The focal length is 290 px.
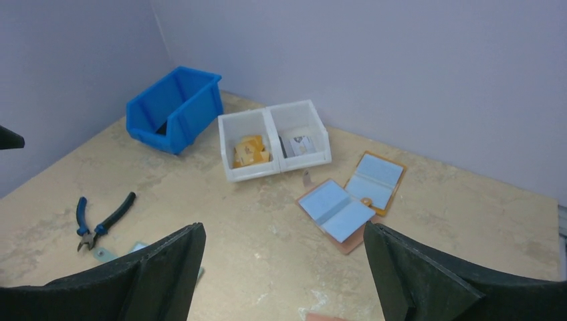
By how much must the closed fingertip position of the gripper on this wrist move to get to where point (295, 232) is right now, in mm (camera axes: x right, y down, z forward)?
(17, 102, 439)

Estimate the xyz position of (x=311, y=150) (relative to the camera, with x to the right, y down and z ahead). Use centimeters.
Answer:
(5.9, -3.5, 73.7)

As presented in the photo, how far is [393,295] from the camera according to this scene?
0.108 meters

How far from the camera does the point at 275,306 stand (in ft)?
1.610

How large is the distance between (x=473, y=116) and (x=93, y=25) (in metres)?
0.950

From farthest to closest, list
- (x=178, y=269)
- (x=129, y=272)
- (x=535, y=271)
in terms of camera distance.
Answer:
(x=535, y=271), (x=178, y=269), (x=129, y=272)

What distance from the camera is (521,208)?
593 mm

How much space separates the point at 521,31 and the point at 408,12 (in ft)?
0.596

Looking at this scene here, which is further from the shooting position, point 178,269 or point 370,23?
point 370,23

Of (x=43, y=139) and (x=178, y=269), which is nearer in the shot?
(x=178, y=269)

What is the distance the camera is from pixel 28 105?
27.40 inches

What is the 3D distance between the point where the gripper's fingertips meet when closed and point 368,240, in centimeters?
4.1

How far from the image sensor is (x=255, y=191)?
66.1 cm

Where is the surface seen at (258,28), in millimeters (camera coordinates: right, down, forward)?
(-76, -343, 732)

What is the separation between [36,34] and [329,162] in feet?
2.441

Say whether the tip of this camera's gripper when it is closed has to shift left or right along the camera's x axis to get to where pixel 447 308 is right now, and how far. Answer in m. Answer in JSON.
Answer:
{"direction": "right", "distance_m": 0.042}

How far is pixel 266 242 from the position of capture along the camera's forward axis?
573mm

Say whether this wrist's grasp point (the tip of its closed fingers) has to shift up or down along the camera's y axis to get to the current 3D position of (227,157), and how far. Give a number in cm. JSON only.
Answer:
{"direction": "up", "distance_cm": 5.0}

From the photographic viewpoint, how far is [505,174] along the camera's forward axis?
627 millimetres

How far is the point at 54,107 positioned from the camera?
0.743 meters

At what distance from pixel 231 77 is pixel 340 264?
25.31 inches

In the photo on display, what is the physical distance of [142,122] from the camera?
30.68 inches

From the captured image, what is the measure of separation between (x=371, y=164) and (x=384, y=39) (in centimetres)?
27.2

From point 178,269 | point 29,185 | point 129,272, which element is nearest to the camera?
point 129,272

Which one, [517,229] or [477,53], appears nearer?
[477,53]

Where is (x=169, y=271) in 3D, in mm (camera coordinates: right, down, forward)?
(-42, 38, 102)

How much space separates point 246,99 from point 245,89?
0.103ft
